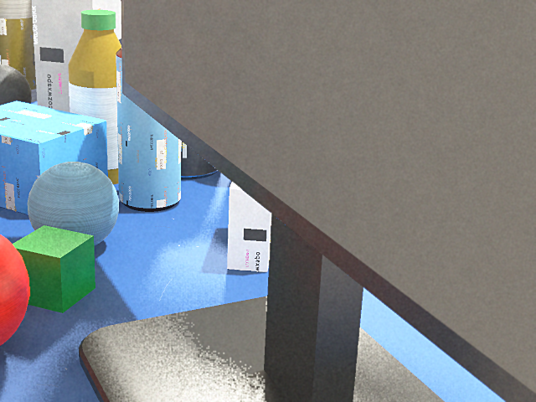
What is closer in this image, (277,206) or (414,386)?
(277,206)

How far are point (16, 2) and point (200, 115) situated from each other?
575 mm

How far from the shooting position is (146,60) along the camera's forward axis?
1.894ft

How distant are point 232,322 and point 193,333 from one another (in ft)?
0.09

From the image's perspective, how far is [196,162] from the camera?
0.80m

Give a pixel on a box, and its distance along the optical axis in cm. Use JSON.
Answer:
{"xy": [43, 146], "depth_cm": 68.3}

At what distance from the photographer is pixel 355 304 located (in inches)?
16.78

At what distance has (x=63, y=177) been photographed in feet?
2.02

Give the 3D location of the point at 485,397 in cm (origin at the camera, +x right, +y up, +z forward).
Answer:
(12.3, -11.2, 48.8)

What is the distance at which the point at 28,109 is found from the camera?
766mm

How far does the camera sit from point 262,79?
41.9 cm

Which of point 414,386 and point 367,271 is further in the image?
point 414,386

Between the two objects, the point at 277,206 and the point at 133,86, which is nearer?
the point at 277,206

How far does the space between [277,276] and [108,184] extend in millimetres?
222

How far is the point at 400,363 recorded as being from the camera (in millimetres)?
500

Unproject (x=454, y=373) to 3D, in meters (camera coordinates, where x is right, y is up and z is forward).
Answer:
(0.111, -0.102, 0.511)

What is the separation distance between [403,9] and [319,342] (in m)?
0.18

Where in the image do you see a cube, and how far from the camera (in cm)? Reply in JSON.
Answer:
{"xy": [58, 266], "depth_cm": 54.6}

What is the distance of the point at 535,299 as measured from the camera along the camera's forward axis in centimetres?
26.4
